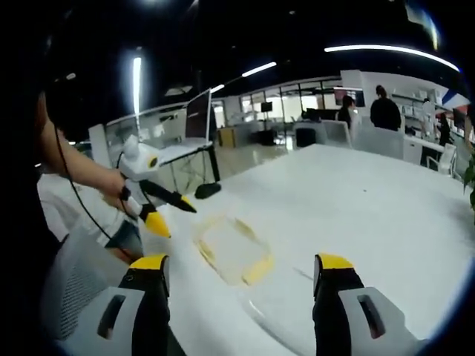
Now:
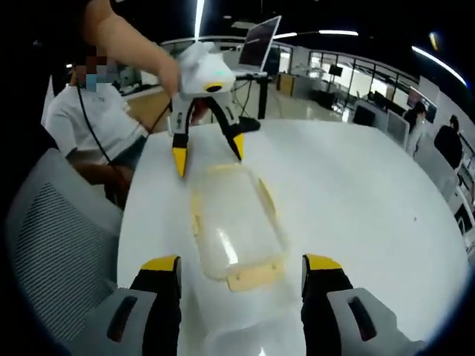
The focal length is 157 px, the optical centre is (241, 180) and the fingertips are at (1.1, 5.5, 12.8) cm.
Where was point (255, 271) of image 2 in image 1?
[256, 267]
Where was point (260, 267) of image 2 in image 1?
[258, 263]
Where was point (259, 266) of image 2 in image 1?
[258, 264]
